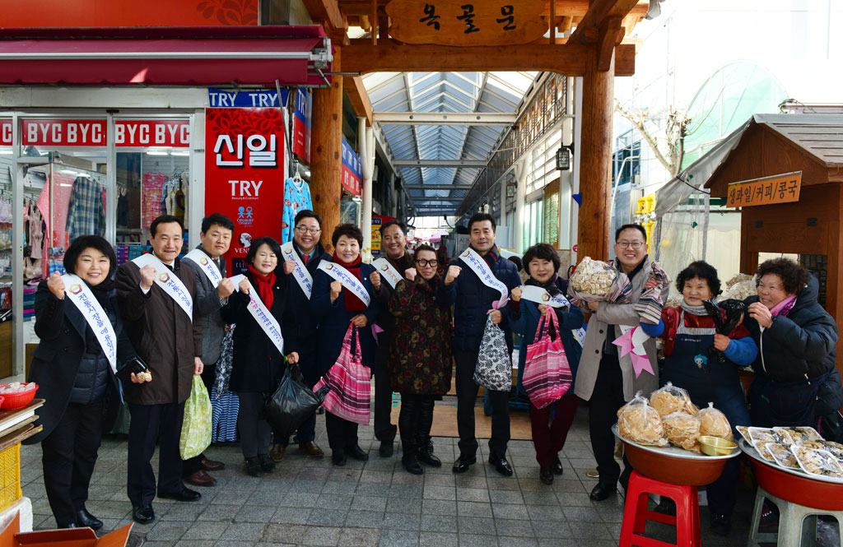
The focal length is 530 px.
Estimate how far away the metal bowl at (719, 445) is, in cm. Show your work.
Endpoints: (697, 441), (737, 446)
Physical size: about 21.0 cm
Size in the image = sqrt((737 - 697)^2 + (446 - 441)^2) = 40 px
Distance from the camera = focal length * physical size / size in the image = 530 * 21.0 / 40 = 278.2 cm
